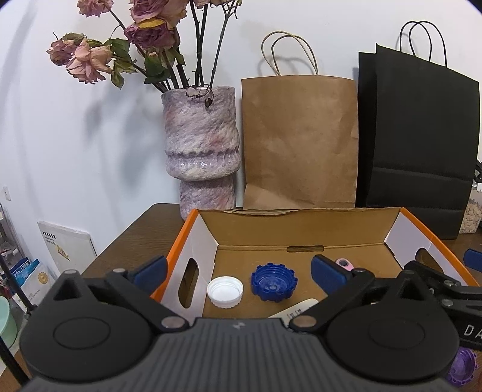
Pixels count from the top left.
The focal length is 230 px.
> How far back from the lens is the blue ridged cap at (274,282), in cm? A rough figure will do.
It's roughly 25 centimeters from the lens.
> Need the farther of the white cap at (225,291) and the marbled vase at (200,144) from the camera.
The marbled vase, I'd say.
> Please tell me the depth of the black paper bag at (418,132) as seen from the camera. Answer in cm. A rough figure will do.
Roughly 27 centimeters.
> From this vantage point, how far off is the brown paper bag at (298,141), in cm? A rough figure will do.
That's 36 centimeters.
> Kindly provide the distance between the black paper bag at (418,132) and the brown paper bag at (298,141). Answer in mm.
It comes to 214 millimeters.
